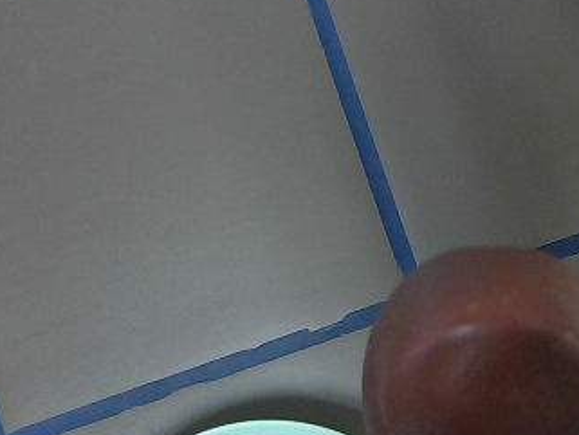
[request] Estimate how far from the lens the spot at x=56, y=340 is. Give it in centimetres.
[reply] 47.4 centimetres
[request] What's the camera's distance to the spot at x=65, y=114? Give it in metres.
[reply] 0.474 metres
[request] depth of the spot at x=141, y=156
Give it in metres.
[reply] 0.469 metres
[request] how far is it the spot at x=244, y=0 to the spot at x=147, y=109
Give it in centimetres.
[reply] 7.9 centimetres
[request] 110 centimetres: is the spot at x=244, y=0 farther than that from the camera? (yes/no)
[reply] no
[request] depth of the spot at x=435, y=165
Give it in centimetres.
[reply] 44.7 centimetres
